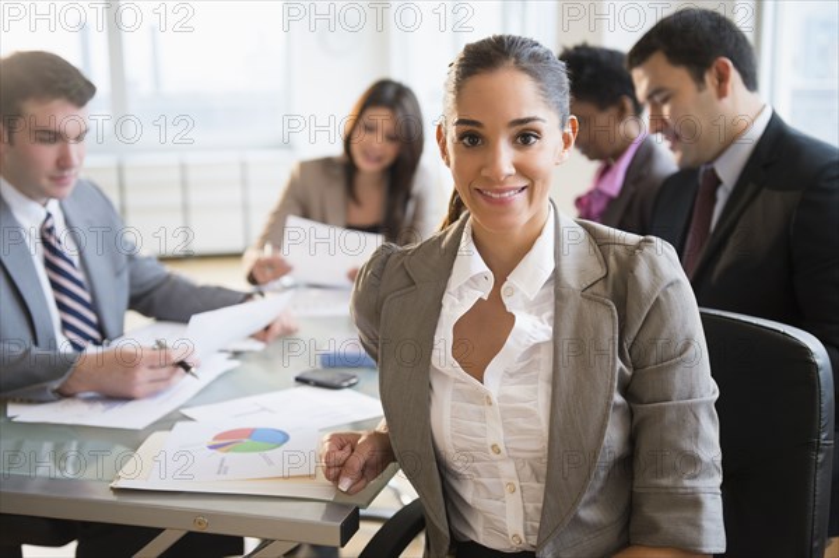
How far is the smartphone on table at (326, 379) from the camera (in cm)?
181.7
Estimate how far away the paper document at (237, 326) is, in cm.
183.1
